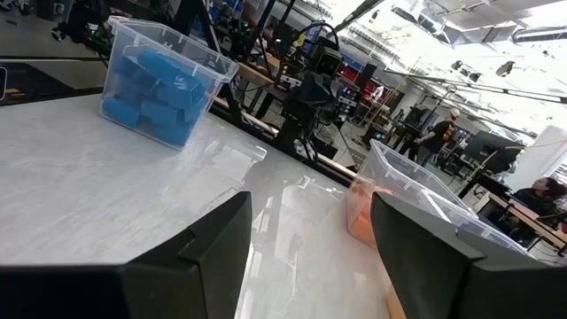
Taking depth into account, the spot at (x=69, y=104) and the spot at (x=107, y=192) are 0.20 m apart.
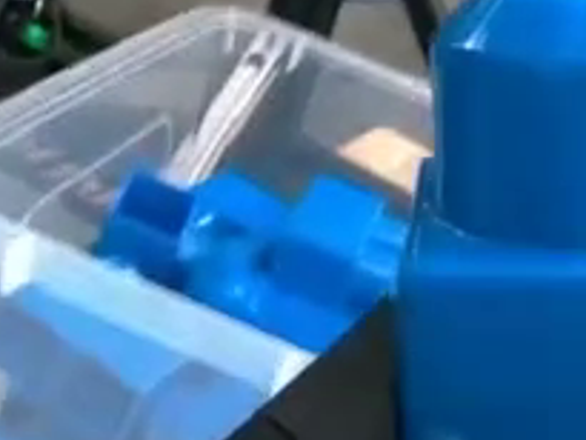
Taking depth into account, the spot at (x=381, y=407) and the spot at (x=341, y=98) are 0.44 m apart.
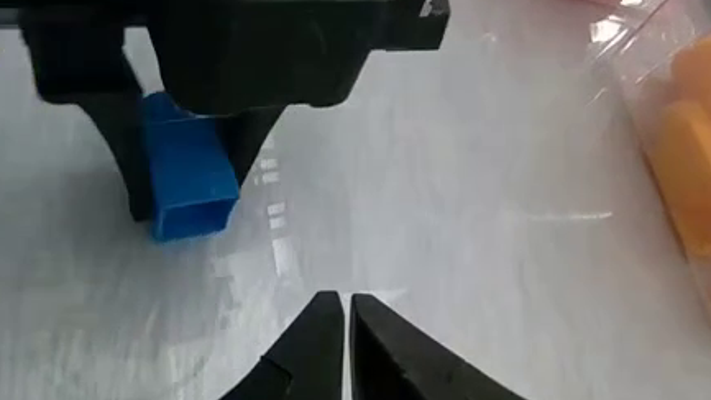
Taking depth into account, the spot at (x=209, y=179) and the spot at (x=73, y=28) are 0.08 m apart.
